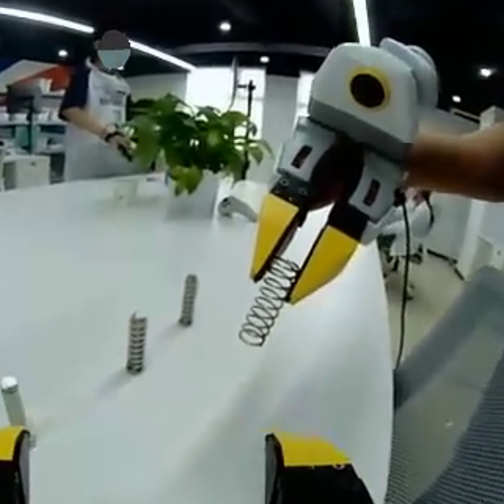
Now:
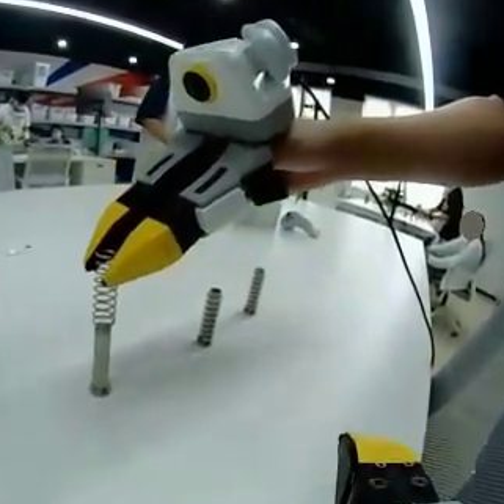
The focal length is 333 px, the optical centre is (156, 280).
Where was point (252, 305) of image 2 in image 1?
[187, 316]
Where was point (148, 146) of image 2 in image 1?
[79, 138]
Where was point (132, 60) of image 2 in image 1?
[62, 53]
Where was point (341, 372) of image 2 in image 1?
[293, 383]
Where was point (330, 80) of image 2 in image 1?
[264, 59]
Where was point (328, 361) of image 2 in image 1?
[278, 371]
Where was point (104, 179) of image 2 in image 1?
[38, 178]
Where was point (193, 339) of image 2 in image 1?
[124, 366]
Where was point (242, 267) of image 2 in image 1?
[177, 267]
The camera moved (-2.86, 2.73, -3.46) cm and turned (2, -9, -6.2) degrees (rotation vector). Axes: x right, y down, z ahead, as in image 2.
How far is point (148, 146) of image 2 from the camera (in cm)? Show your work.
Same point in image 1: (79, 138)
Lens distortion: too large to triangulate
Estimated depth ~ 156.7 cm
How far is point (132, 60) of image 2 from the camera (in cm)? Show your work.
Same point in image 1: (62, 53)
Lens distortion: too large to triangulate
Estimated depth ~ 466.7 cm
